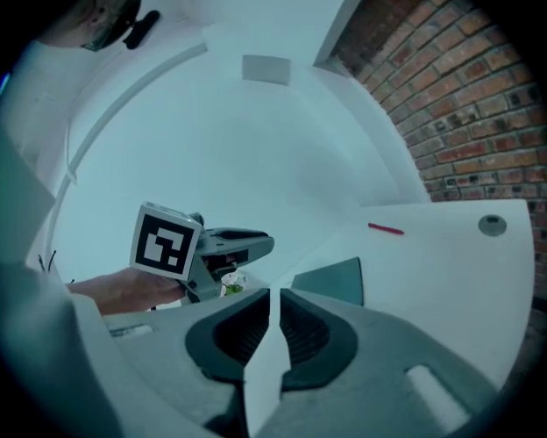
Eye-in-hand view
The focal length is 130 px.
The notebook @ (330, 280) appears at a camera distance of 314mm.
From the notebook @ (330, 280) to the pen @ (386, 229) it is 227mm.
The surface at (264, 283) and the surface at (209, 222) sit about 330mm from each other.
